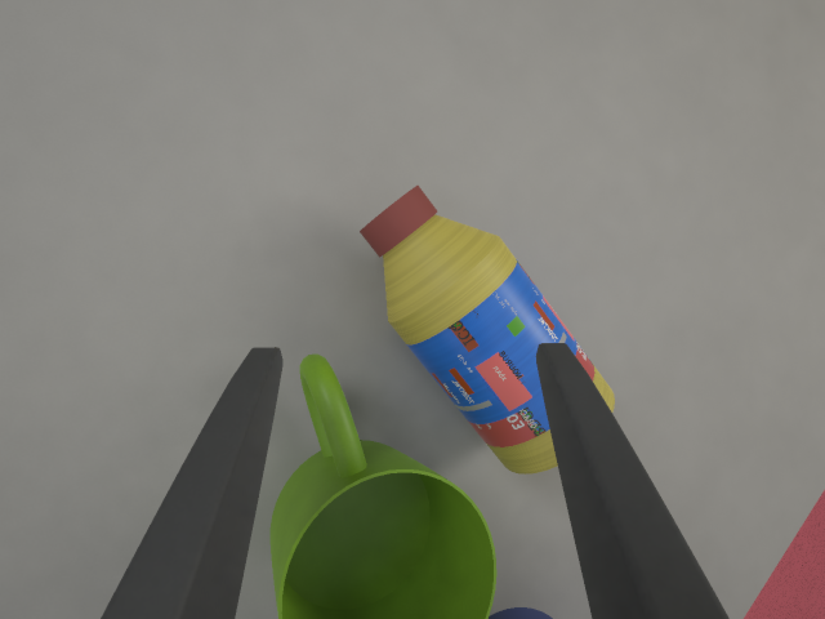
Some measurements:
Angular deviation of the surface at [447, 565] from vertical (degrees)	1
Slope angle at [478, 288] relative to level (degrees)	6
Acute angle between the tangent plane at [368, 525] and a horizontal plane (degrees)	0
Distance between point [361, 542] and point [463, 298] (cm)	11.6
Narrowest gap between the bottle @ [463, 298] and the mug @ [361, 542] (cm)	2.5
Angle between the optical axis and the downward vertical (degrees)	20
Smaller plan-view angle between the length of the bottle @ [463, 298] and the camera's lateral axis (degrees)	50
